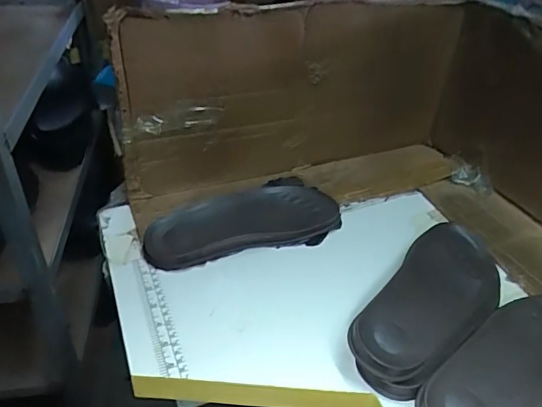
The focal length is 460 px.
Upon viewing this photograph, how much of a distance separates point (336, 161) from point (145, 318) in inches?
14.45

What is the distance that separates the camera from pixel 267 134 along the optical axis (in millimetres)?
660

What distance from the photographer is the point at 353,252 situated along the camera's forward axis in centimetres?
60.1

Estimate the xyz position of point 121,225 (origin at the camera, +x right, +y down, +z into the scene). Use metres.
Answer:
(-0.188, 0.028, 0.583)

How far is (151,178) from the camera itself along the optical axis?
615mm

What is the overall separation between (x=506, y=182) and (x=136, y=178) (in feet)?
1.677

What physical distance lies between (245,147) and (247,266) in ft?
0.586

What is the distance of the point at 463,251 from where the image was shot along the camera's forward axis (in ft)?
1.818

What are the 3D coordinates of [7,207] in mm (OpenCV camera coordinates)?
(-318, 5, 561)

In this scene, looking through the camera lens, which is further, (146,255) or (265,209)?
(265,209)

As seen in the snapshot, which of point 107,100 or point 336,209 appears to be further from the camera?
point 107,100

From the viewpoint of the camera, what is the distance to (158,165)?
615 millimetres

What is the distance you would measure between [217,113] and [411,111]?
0.326 metres

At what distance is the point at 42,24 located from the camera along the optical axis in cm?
90.4

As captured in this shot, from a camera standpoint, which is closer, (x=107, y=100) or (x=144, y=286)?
(x=144, y=286)

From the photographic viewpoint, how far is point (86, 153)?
2.922 ft

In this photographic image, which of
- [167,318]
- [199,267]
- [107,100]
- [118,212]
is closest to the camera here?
[167,318]

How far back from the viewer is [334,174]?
689mm

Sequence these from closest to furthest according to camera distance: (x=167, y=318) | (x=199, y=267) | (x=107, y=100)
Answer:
(x=167, y=318) → (x=199, y=267) → (x=107, y=100)

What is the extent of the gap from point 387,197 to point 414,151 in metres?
0.126

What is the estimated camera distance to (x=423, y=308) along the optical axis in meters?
0.464

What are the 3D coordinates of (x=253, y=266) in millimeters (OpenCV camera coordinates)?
(-22, 76, 561)

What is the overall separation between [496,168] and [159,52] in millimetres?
496
